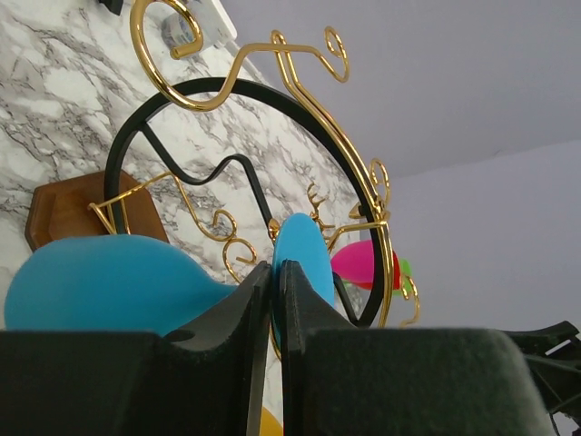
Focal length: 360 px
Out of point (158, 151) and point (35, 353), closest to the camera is point (35, 353).
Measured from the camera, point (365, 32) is six hundred thirty-three millimetres away.
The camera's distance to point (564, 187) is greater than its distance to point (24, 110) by five hundred forty-five millimetres.
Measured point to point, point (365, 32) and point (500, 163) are five hundred seventy-nine millimetres apart.
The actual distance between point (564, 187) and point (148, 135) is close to nine hundred seventy-six millimetres.
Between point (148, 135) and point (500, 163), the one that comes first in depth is point (148, 135).
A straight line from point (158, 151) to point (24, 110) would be one hundred forty-four millimetres long.
